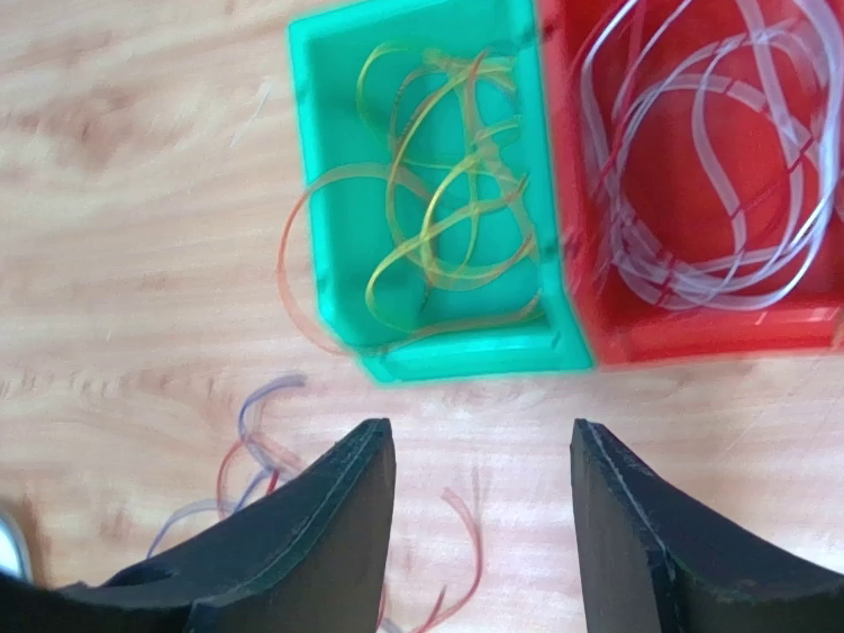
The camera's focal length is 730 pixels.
Input: How far is the green bin at (316, 165) from where the fingertips are?
Output: around 23.0 centimeters
Input: Does the red bin at (717, 333) lie closer than 45 centimeters to the tips of the claw?
Output: yes
